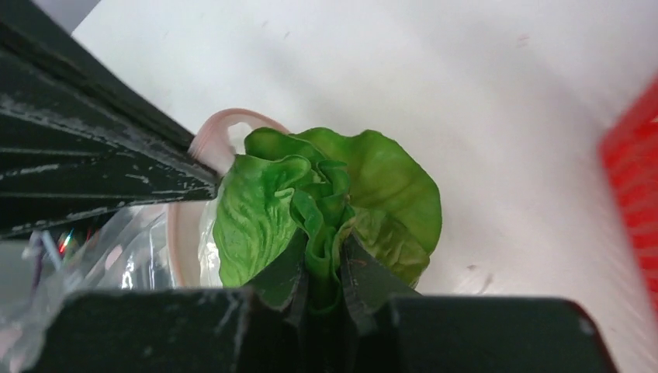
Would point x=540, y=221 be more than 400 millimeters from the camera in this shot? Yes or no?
No

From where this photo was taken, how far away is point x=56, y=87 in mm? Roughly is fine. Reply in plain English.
That's 81 millimeters.

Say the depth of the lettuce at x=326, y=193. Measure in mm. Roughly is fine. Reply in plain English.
About 128 millimeters from the camera.

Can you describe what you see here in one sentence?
My black gripper is holding a piece of green lettuce above a white surface, with a pinkish rounded container behind it, clear plastic on the left and part of a red object on the right.

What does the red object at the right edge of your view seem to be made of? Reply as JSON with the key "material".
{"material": "plastic"}

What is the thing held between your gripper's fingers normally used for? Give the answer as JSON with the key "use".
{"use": "eating, for example in salads or sandwiches"}

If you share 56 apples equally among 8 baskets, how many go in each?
Each basket gets 7 apples.

